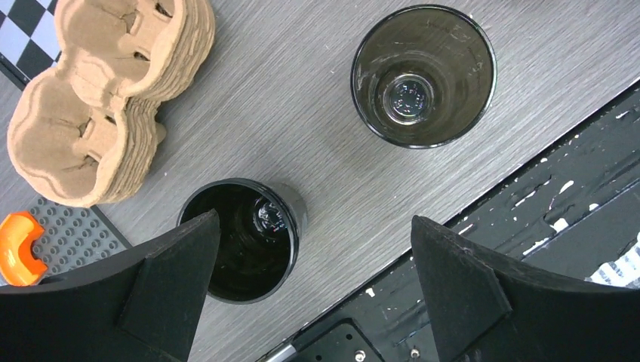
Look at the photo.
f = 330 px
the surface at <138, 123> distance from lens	274mm
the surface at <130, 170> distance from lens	283mm
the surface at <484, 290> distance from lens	84mm
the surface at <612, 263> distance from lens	274mm
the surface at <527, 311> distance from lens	67mm
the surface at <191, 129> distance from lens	335mm
